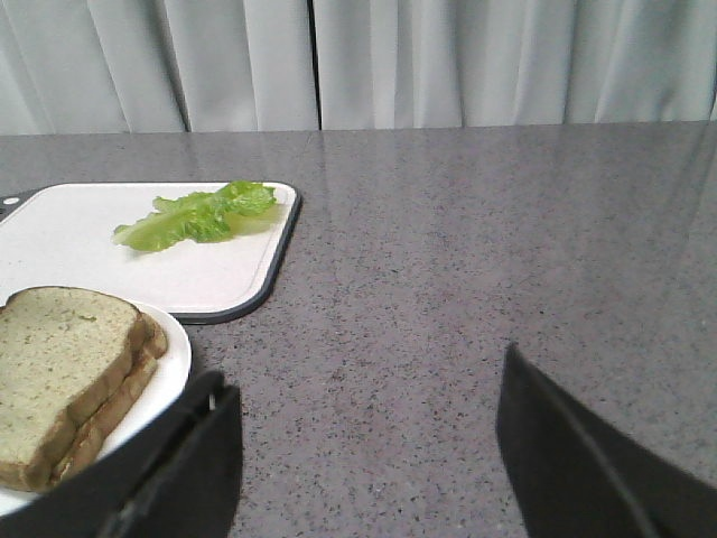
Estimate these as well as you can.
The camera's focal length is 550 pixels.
> What's the depth to the spot at [34, 201]? No need to be exact.
Roughly 25 inches
> please estimate depth for the spot at [634, 385]
No need to be exact.
Roughly 14 inches
> I'd like the distance from the camera to the spot at [616, 272]. No need to be exact.
Roughly 18 inches
